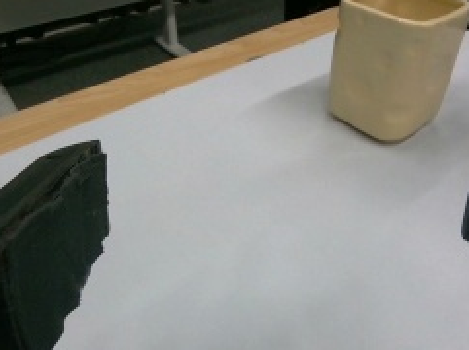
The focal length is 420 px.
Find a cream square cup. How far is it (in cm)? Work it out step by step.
Position in the image: (392, 96)
Endpoints: (336, 44), (450, 77)
Apparent size = sqrt((450 - 336)^2 + (77 - 44)^2) = 119 px
Physical size: about 9.9 cm
Depth = focal length * physical size / apparent size = 420 * 9.9 / 119 = 34.9 cm
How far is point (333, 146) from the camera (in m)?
0.366
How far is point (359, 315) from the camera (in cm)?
24.1
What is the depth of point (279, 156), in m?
0.355
